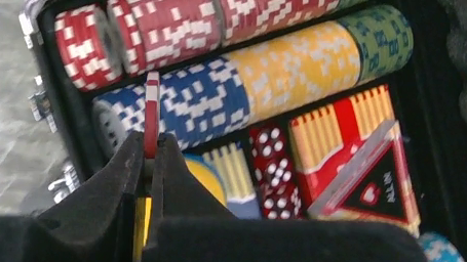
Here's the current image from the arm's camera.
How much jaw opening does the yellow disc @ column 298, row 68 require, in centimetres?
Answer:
3.7
